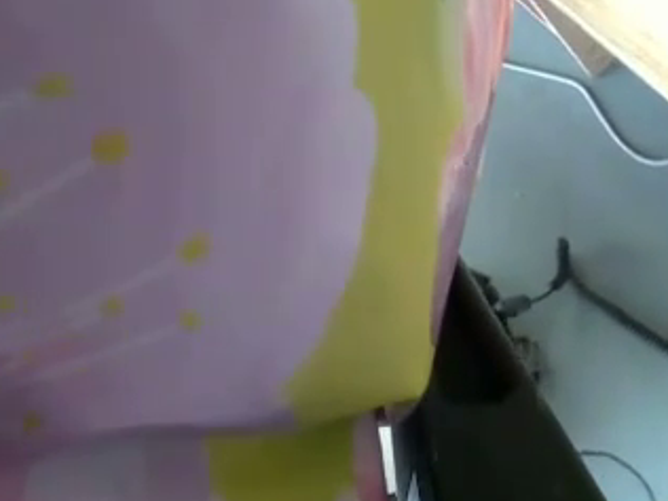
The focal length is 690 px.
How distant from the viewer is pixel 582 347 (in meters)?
1.191

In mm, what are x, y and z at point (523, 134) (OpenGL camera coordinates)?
(354, 219, -1319)

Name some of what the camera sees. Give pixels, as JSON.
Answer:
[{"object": "pouch", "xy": [41, 214]}]

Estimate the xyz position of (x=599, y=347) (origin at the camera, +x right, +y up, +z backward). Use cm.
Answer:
(43.7, -16.1, -117.6)

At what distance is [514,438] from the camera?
0.265 ft

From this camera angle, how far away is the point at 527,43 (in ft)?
4.434

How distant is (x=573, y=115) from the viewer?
1.274m

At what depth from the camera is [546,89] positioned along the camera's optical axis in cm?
131.3

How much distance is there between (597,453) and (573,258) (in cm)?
32.2

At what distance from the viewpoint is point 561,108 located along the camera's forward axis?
4.230ft

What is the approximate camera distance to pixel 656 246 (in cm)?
116.3

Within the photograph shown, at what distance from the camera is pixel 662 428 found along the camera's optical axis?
3.628 ft
